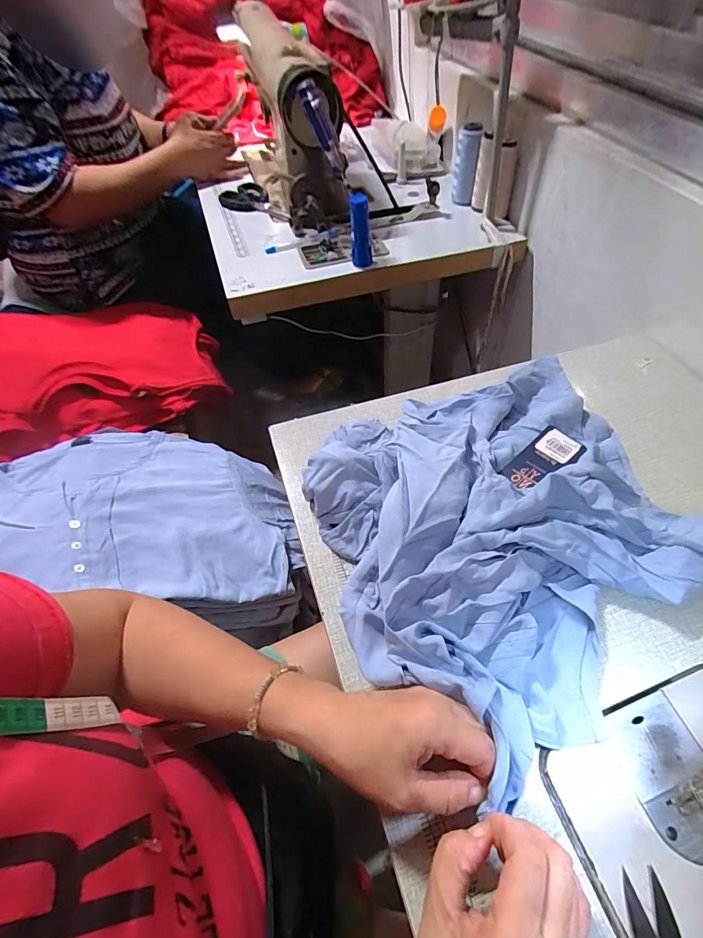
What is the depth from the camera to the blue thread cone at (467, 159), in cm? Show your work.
Edges: (472, 122), (457, 205)
Real span parallel to the image plane ≈ 15.8 cm
Span in the image = √((472 − 457)² + (205 − 122)²) = 84 px
Focal length ≈ 410 px
Depth = focal length × real span / span in the image = 410 × 15.8 / 84 = 77.1 cm
